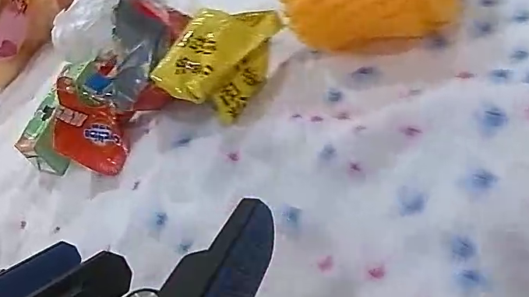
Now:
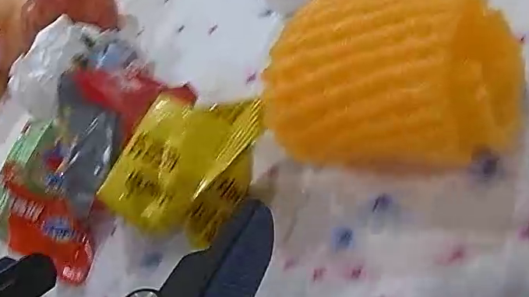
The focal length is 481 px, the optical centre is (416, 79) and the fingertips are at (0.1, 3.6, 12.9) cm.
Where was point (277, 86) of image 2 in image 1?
out of view
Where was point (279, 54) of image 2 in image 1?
out of view
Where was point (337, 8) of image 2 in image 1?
out of view
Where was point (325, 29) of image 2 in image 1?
out of view
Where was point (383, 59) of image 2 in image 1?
out of view
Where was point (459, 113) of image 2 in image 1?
out of view
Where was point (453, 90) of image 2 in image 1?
out of view
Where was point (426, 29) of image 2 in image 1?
out of view
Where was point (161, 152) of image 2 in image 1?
[203, 42]
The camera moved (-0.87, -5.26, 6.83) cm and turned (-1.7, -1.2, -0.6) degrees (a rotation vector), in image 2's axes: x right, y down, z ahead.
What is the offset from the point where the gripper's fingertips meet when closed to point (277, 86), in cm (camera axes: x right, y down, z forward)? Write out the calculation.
In image 1: out of view, so can't triangulate
Estimated depth ≈ 14.8 cm
Right of the camera = (x − centre x) × depth ÷ focal length = (277 − 416) × 14.8 ÷ 481 = -4.3 cm
Down from the camera = (y − centre y) × depth ÷ focal length = (86 − 79) × 14.8 ÷ 481 = 0.2 cm
From the fingertips = (right, down, depth) − fingertips = (-4.3, 0.2, 14.8) − (0.1, 3.6, 12.9) = (-4.4, -3.4, 1.9) cm
Would the fingertips close on that exact spot? no
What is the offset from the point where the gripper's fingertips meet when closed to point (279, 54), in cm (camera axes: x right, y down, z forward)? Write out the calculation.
In image 1: out of view, so can't triangulate
Estimated depth ≈ 15.0 cm
Right of the camera = (x − centre x) × depth ÷ focal length = (279 − 416) × 15.0 ÷ 481 = -4.3 cm
Down from the camera = (y − centre y) × depth ÷ focal length = (54 − 79) × 15.0 ÷ 481 = -0.8 cm
From the fingertips = (right, down, depth) − fingertips = (-4.3, -0.8, 15.0) − (0.1, 3.6, 12.9) = (-4.4, -4.4, 2.1) cm
Would the fingertips close on that exact spot? no
